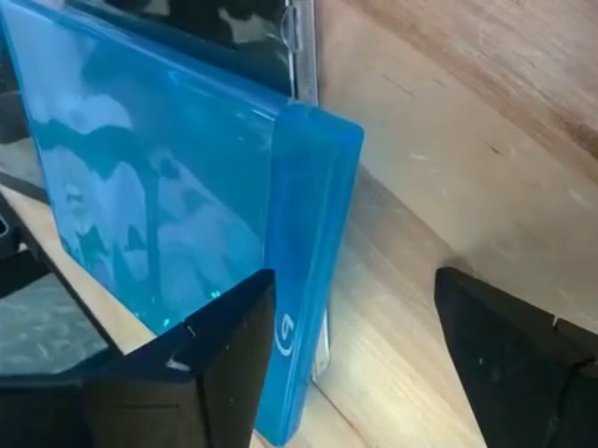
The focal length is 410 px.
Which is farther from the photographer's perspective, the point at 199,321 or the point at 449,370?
the point at 449,370

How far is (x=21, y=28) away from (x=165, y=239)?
0.112m

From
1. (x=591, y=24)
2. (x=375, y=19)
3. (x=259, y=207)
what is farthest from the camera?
(x=259, y=207)

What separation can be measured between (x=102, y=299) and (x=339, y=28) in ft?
0.895

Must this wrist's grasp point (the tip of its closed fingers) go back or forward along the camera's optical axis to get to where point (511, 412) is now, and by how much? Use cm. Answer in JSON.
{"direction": "back", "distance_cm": 3.7}

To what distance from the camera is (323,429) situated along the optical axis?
18.0 cm

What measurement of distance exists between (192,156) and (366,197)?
64 millimetres

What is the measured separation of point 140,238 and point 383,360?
11.8 cm

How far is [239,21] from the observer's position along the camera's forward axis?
0.118 m

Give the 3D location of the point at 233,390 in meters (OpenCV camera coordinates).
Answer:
(-0.012, 0.030, 0.073)

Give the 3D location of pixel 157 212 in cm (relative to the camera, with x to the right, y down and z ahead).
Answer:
(-5.7, -0.5, 16.9)

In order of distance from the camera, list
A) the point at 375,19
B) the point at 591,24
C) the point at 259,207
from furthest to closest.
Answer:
the point at 259,207
the point at 375,19
the point at 591,24

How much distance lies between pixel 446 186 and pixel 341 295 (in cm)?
5.7

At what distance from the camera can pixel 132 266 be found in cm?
20.3

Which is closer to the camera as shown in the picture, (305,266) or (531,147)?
(531,147)

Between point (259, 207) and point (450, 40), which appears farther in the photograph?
point (259, 207)

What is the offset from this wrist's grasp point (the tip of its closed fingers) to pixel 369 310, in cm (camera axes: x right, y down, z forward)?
(0.5, 1.0, 2.3)

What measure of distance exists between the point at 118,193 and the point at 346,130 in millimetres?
122

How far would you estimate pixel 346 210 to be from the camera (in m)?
0.114

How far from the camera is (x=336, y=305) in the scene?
141mm

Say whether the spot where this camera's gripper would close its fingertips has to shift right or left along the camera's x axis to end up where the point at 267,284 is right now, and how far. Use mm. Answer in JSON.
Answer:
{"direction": "left", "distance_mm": 26}

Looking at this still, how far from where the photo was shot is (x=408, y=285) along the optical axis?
4.60 inches

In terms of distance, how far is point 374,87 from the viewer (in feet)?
0.325

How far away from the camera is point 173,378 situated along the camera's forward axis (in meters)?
0.057

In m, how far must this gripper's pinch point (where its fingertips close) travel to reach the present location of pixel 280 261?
0.033

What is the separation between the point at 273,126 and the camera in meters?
0.113

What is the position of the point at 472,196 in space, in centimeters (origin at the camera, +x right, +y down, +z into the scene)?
(4.1, -0.7, 9.4)
